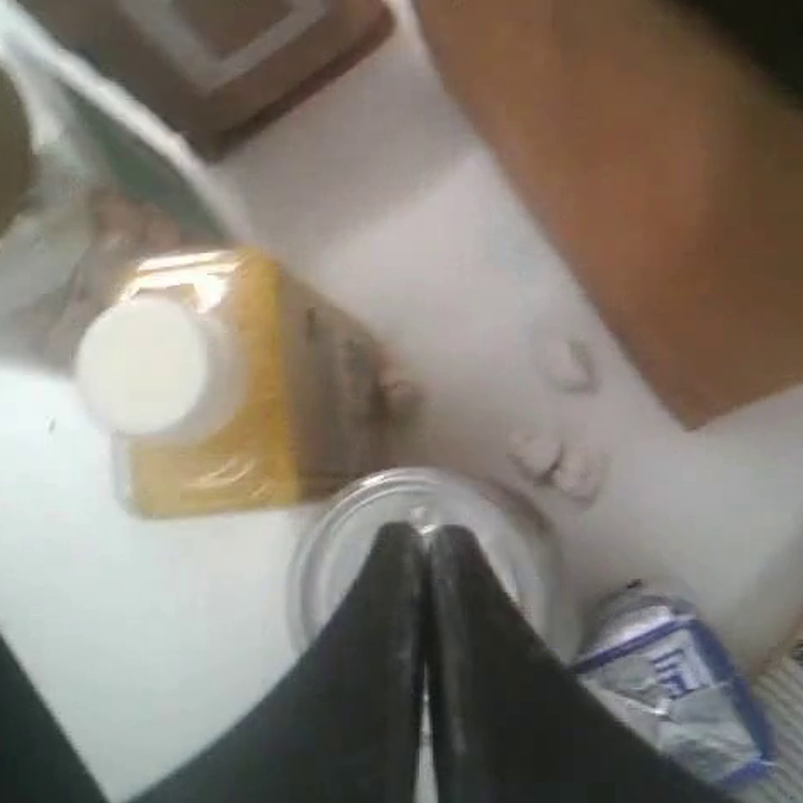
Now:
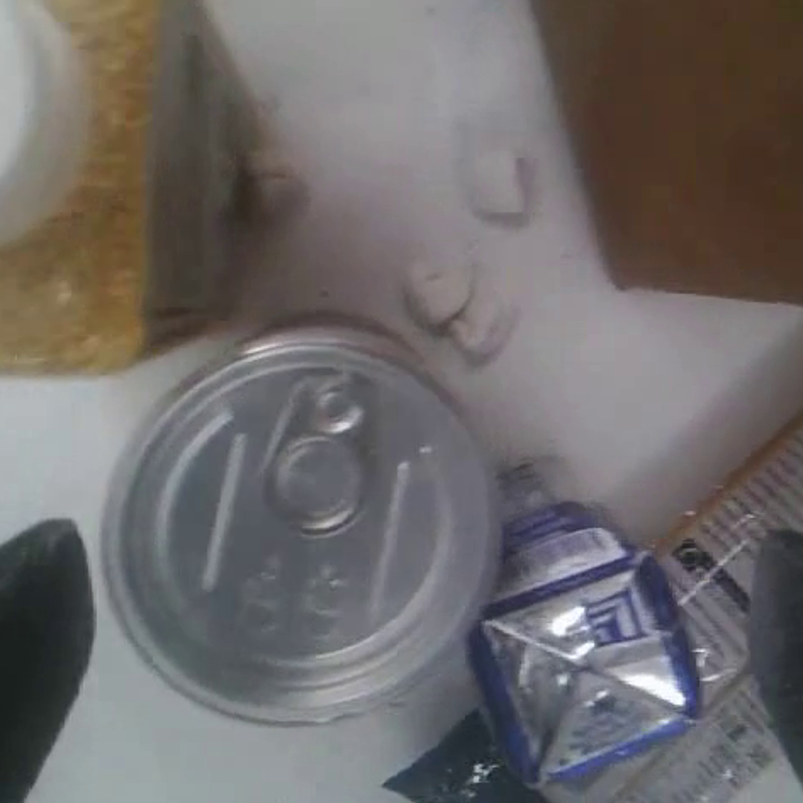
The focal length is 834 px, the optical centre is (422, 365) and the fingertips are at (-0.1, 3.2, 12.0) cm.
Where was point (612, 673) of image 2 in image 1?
[687, 721]
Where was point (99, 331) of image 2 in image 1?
[268, 481]
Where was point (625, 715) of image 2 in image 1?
[707, 759]
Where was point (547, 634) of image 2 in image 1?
[625, 687]
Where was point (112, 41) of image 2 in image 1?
[252, 324]
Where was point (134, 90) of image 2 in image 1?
[267, 347]
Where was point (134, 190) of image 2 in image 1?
[279, 402]
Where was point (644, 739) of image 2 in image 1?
[731, 779]
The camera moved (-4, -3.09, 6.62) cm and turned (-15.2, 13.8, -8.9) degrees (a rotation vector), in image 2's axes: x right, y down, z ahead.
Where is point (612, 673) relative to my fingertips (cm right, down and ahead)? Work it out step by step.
Same point in image 1: (687, 721)
Lens distortion: small
Corrected for the turn = (687, 721) rotated by (15.2, -13.8, 8.9) degrees = (431, 490)
Shift in y = 490 - 673 = -183 px
Pixels from centre = 490 - 365 = 125 px
Depth = (focal length × move down - pixels from centre × move ahead) / shift = (834 × (-3.09) - 125 × 6.62) / (-183) = (-2577.06 - 827.5) / (-183) = -3404.56 / (-183) = 18.6 cm
Right of the camera = (x - centre x) × depth / focal length = (612 - 422) × 18.6 / 834 = 4.2 cm
Down from the camera = (y - centre y) × depth / focal length = (673 - 365) × 18.6 / 834 = 6.9 cm
Offset = (right, down, depth) - fingertips = (4.2, 6.9, 18.6) - (-0.1, 3.2, 12.0) = (4.3, 3.7, 6.6) cm
Between the fingers? no
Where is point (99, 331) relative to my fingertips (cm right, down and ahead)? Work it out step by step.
Same point in image 1: (268, 481)
Lens distortion: small
Corrected for the turn = (268, 481) rotated by (15.2, -13.8, 8.9) degrees = (45, 214)
Shift in y = 214 - 331 = -117 px
Pixels from centre = 214 - 365 = -151 px
Depth = (focal length × move down - pixels from centre × move ahead) / shift = (834 × (-3.09) - (-151) × 6.62) / (-117) = (-2577.06 - (-999.62)) / (-117) = -1577.44 / (-117) = 13.5 cm
Right of the camera = (x - centre x) × depth / focal length = (99 - 422) × 13.5 / 834 = -5.2 cm
Down from the camera = (y - centre y) × depth / focal length = (331 - 365) × 13.5 / 834 = -0.6 cm
Offset = (right, down, depth) - fingertips = (-5.2, -0.6, 13.5) - (-0.1, 3.2, 12.0) = (-5.1, -3.8, 1.5) cm
Between the fingers? no
